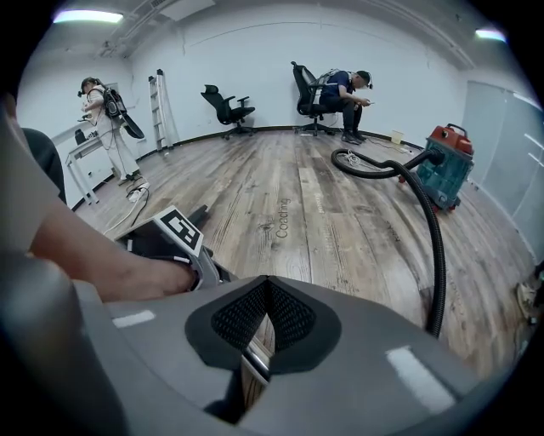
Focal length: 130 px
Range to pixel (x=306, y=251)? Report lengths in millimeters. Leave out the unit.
341

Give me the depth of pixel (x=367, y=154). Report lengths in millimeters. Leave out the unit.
1006

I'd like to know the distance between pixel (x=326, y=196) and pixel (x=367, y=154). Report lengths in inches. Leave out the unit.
38.7

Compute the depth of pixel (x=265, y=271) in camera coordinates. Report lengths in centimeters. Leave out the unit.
30.8

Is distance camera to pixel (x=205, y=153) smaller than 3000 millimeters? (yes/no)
yes

